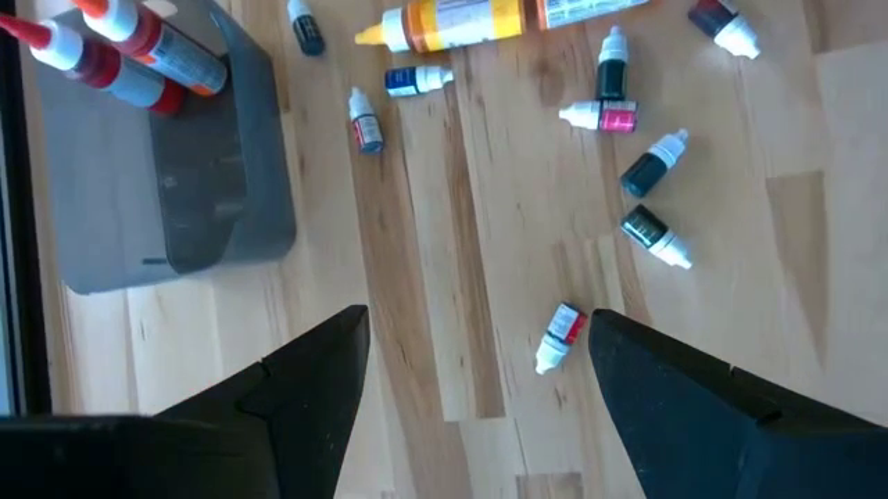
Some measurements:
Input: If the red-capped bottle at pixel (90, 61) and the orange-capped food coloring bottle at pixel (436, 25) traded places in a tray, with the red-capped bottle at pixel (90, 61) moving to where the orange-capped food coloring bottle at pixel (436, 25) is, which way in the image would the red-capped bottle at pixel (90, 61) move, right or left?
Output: right
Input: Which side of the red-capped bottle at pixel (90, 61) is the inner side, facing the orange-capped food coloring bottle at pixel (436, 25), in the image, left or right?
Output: right
